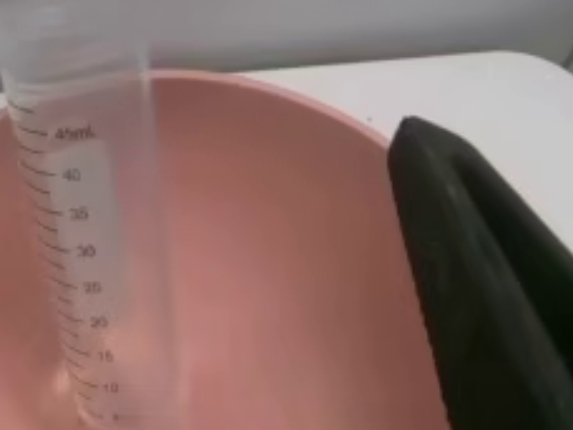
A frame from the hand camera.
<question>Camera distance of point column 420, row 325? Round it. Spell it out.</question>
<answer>Twenty centimetres</answer>
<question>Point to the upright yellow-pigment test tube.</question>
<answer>No upright yellow-pigment test tube in view</answer>
